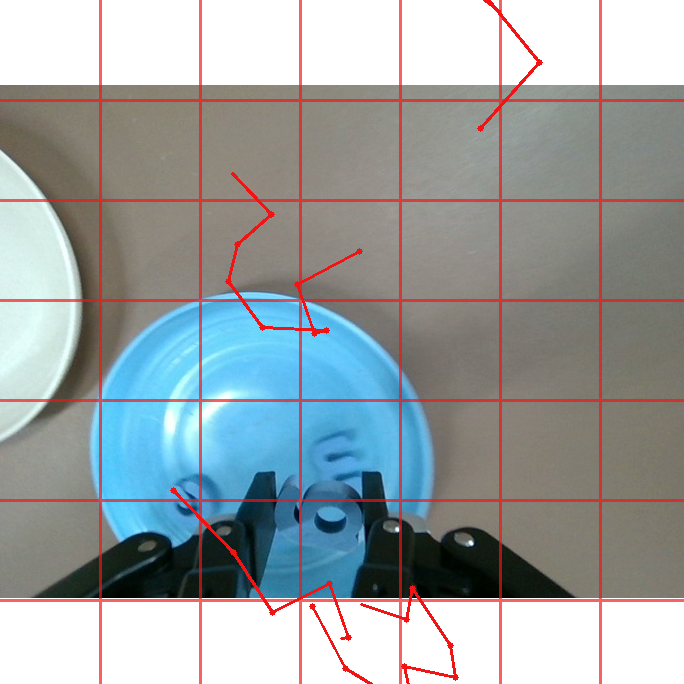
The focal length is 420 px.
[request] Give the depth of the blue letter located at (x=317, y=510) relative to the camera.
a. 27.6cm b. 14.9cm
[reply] b. 14.9cm
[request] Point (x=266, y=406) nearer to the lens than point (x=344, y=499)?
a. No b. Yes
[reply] a. No
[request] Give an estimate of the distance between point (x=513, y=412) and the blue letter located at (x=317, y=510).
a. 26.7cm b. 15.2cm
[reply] b. 15.2cm
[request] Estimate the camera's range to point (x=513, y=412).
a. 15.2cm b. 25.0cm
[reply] b. 25.0cm
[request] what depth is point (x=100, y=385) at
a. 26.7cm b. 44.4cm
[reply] a. 26.7cm
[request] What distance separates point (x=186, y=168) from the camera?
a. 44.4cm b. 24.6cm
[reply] b. 24.6cm
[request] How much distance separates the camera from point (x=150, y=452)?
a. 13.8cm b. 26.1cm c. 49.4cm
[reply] b. 26.1cm
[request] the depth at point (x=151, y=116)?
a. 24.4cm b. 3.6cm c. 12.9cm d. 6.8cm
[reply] a. 24.4cm
